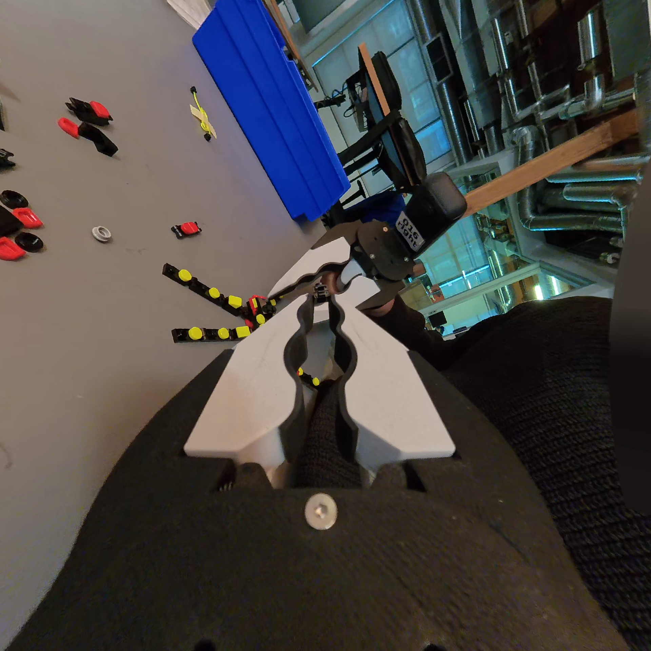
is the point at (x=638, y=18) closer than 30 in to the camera No.
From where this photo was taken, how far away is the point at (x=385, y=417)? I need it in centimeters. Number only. 7
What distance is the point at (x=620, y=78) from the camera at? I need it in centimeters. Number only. 186
